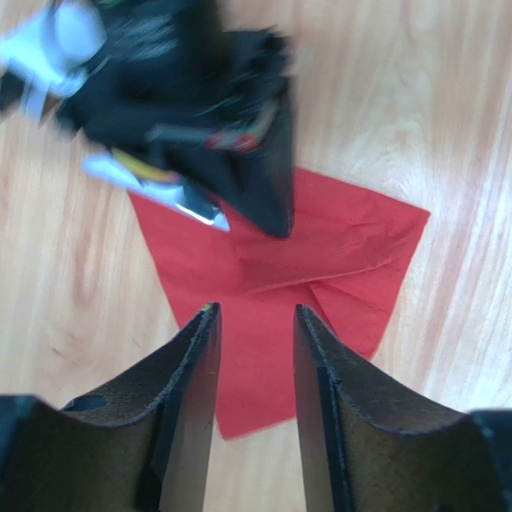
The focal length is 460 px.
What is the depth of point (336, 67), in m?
0.286
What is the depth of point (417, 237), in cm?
27.4
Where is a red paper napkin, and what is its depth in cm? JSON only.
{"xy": [353, 245], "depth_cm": 28.2}
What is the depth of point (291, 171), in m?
0.254
